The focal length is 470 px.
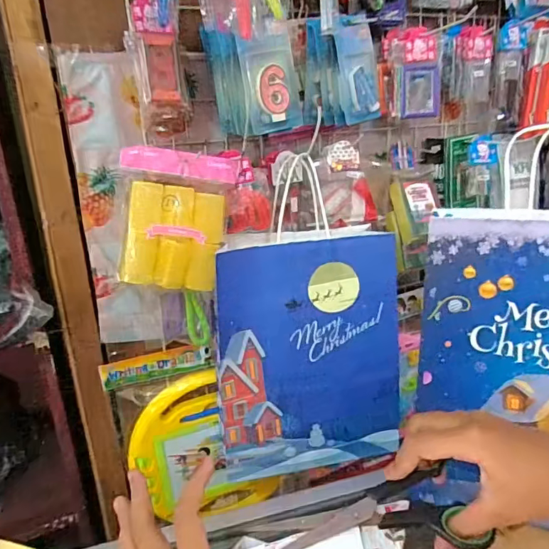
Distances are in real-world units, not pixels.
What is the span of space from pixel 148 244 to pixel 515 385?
0.453 metres

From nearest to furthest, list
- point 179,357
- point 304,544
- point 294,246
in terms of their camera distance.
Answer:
point 304,544 < point 294,246 < point 179,357

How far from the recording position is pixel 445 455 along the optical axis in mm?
320

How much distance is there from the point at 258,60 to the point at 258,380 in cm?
40.0

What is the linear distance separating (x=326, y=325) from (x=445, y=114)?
1.482ft

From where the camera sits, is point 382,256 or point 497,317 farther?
point 382,256

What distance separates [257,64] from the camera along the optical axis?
541 mm

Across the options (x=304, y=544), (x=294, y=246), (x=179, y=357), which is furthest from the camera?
(x=179, y=357)

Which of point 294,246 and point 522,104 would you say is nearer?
point 294,246

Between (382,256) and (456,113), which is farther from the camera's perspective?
(456,113)

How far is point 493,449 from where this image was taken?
1.001 ft

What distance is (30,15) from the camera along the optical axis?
551 millimetres

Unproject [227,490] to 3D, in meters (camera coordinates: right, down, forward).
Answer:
(-0.083, 0.379, 0.829)

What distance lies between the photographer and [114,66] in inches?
23.61

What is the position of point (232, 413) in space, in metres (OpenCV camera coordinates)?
(-0.056, 0.186, 0.630)

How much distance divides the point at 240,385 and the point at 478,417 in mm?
364

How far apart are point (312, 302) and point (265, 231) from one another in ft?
0.387

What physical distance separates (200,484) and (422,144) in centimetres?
69.0

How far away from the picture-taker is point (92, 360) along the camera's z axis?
0.696 metres

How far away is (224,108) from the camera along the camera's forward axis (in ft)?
2.047

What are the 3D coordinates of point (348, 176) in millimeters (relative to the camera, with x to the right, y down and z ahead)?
(111, -147, 707)

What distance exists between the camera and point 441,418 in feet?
1.093

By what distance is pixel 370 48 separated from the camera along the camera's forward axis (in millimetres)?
641
